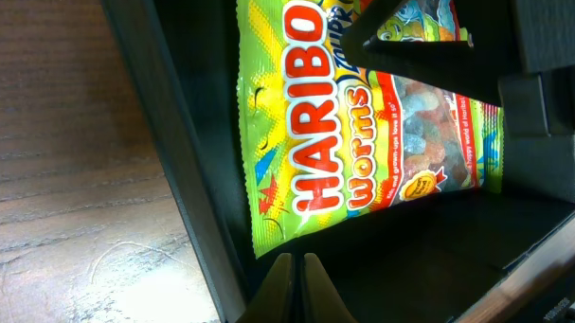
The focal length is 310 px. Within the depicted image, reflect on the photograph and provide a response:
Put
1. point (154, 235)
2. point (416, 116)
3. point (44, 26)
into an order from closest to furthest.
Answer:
point (44, 26) < point (154, 235) < point (416, 116)

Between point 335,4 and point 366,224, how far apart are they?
0.388ft

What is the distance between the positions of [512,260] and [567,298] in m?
0.272

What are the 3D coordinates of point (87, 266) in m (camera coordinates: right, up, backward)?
(-0.085, -0.045, -0.132)

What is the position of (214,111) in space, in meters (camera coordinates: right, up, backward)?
(-0.034, 0.024, -0.145)

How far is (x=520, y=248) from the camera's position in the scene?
0.142 metres

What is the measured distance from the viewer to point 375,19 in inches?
5.12

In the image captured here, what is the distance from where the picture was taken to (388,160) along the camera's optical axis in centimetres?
16.9

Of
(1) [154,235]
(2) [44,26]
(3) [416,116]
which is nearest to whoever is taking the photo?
(2) [44,26]

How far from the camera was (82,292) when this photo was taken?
0.132m

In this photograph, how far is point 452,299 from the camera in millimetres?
125

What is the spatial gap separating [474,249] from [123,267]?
16.6 centimetres

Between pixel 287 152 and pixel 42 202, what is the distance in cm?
10.4

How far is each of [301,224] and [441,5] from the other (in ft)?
0.485

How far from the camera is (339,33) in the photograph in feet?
0.511

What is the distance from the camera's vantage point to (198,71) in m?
0.141

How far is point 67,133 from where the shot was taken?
12.5cm

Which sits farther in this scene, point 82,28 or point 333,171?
point 333,171

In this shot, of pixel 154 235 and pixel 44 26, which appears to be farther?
pixel 154 235

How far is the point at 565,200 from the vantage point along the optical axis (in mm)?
166

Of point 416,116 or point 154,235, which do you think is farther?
point 416,116

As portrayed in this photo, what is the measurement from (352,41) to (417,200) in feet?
0.335

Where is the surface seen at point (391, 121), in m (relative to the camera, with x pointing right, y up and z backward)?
(0.057, 0.022, -0.167)
